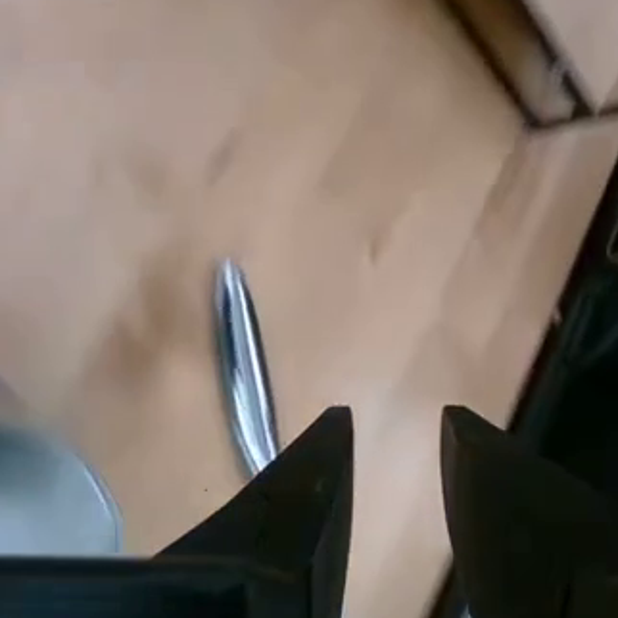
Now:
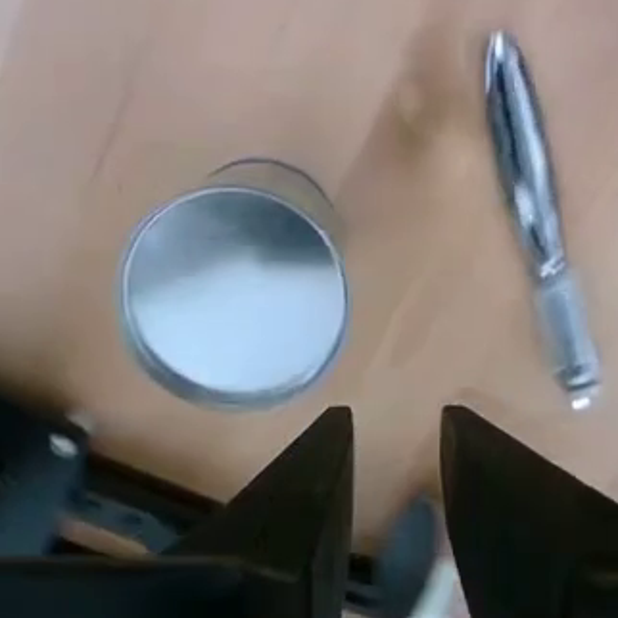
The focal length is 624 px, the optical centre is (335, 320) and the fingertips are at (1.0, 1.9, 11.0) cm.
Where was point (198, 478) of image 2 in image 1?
out of view
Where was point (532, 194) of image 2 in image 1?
[254, 415]
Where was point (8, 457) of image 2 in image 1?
out of view
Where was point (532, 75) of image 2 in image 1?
[253, 306]
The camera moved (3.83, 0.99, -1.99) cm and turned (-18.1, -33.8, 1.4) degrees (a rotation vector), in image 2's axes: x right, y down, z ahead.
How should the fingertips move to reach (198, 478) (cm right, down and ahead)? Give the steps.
Match in image 1: out of view, so can't triangulate
Depth: about 30.7 cm
Right of the camera = (x - centre x) * depth / focal length = (198 - 335) * 30.7 / 624 = -6.7 cm
Down from the camera = (y - centre y) * depth / focal length = (478 - 320) * 30.7 / 624 = 7.8 cm
From the fingertips = (right, down, depth) - fingertips = (-6.7, 7.8, 30.7) - (1.0, 1.9, 11.0) = (-7.7, 5.9, 19.7) cm
Would closing now pinch that exact spot? no
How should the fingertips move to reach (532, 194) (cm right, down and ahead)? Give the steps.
Match in image 1: (254, 415)
Lens distortion: small
Corrected for the turn = (254, 415) rotated by (18.1, 33.8, -1.4) degrees = (649, 206)
Disparity in x = 649 - 532 = 117 px
Pixels from centre = 649 - 335 = 314 px
Depth = (focal length * move right - pixels from centre * move ahead) / disparity = (624 * 3.83 - 314 * (-1.99)) / 117 = (2389.92 - (-624.86)) / 117 = 3014.78 / 117 = 25.8 cm
Right of the camera = (x - centre x) * depth / focal length = (532 - 335) * 25.8 / 624 = 8.1 cm
Down from the camera = (y - centre y) * depth / focal length = (194 - 320) * 25.8 / 624 = -5.2 cm
From the fingertips = (right, down, depth) - fingertips = (8.1, -5.2, 25.8) - (1.0, 1.9, 11.0) = (7.1, -7.1, 14.8) cm
Would closing now pinch that exact spot? no
